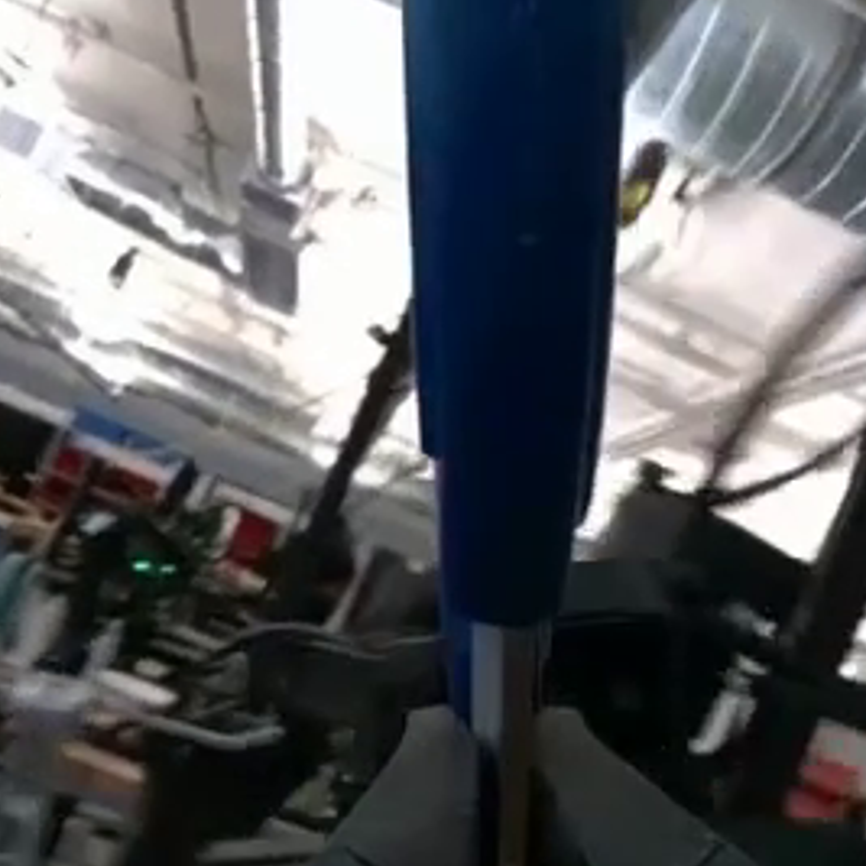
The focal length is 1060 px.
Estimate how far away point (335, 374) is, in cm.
510.0
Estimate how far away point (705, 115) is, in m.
2.59
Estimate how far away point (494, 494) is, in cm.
7.6
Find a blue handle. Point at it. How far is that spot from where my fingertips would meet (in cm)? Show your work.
Where the fingertips would meet: pixel (506, 763), depth ≈ 11.0 cm
Blue handle: pixel (514, 50), depth ≈ 6.2 cm
Forward = object depth - fingertip depth = 6.2 - 11.0 = -4.8 cm
Right of the fingertips ≈ -0.4 cm
Down from the fingertips ≈ -5.0 cm
Distance = √(forward² + right² + down²) = √((-4.8)² + (-0.4)² + (-5.0)²) = 6.9 cm
